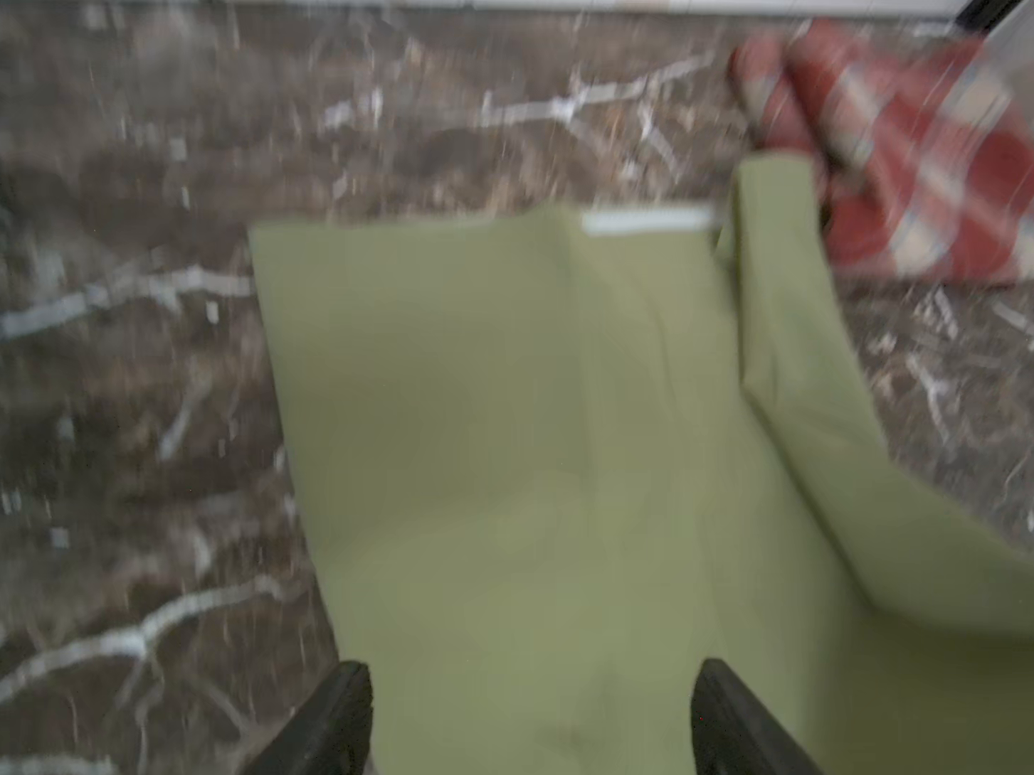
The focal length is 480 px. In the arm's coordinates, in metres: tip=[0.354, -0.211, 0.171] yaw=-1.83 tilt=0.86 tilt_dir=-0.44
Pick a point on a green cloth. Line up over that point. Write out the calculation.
Green cloth: at (517, 448)
Where the gripper would land: (462, 651)
Error right in the picture ≈ 0.027 m
Error up in the picture ≈ 0.098 m
Picture right, in the arm's axes = (cos(yaw), sin(yaw)) = (cos(-1.83), sin(-1.83)) = (-0.256, -0.967)
Picture up, in the arm's axes = (-sin(yaw), cos(yaw)) = (0.967, -0.256)
Move = error right × picture right + error up × picture up = 0.027 × (-0.256, -0.967) + 0.098 × (0.967, -0.256) = (0.088, -0.051) m
Goal = tip + move = (0.354, -0.211) + (0.088, -0.051) = (0.442, -0.262) m
Distance to move = √(0.088² + (-0.051)²) = 0.102 m
Already lined up (within 0.02 m)? 0.102 ≥ 0.02, so no
